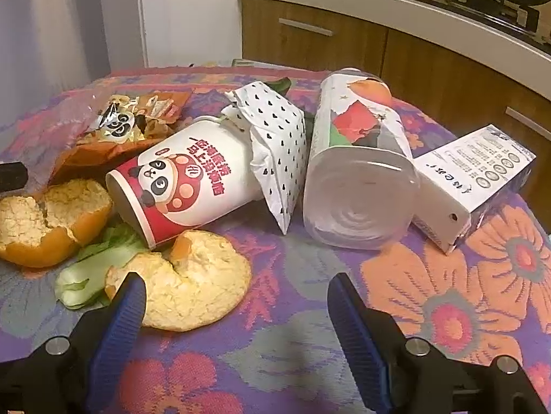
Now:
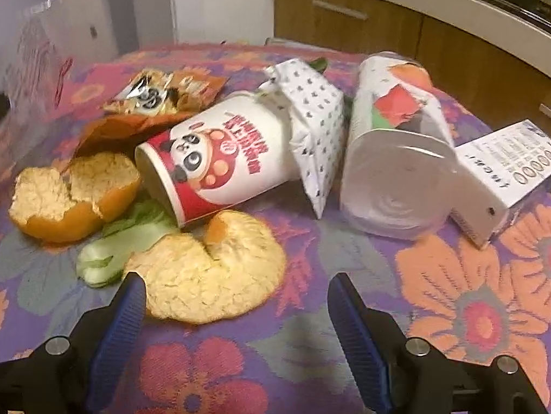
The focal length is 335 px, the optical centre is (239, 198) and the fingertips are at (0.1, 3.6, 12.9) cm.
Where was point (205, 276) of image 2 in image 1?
[176, 292]
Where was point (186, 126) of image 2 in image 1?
[152, 153]
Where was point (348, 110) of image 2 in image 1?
[310, 128]
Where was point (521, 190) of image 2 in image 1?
[484, 194]
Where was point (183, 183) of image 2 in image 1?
[151, 207]
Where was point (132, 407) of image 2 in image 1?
out of view
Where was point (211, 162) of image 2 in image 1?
[177, 185]
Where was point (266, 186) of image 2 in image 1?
[231, 207]
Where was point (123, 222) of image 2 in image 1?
[97, 246]
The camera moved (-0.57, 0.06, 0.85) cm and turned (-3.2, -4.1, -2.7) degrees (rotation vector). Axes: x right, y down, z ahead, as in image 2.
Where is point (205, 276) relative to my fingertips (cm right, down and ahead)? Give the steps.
In image 1: (176, 292)
Lens distortion: small
With the camera's turn undone = (176, 292) rotated by (3.2, 4.1, 2.7) degrees = (197, 269)
Parallax in x = 197 - 205 = -8 px, too small to triangulate
Depth ≈ 14.9 cm
Right of the camera = (x - centre x) · depth / focal length = (205 - 239) · 14.9 / 335 = -1.5 cm
Down from the camera = (y - centre y) · depth / focal length = (276 - 198) · 14.9 / 335 = 3.5 cm
From the fingertips = (right, down, depth) - fingertips = (-1.5, 3.5, 14.9) - (0.1, 3.6, 12.9) = (-1.6, -0.1, 2.0) cm
Would closing now pinch that exact spot? no
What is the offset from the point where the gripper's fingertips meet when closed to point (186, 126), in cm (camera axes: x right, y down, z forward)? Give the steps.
In image 1: (152, 153)
Lens distortion: small
With the camera's turn undone = (152, 153) rotated by (3.2, 4.1, 2.7) degrees = (179, 131)
Parallax in x = 179 - 186 = -7 px, too small to triangulate
Depth ≈ 17.6 cm
Right of the camera ≈ -2.9 cm
Down from the camera ≈ -3.9 cm
From the fingertips = (right, down, depth) - fingertips = (-2.9, -3.9, 17.6) - (0.1, 3.6, 12.9) = (-3.0, -7.5, 4.7) cm
Would closing now pinch that exact spot? no
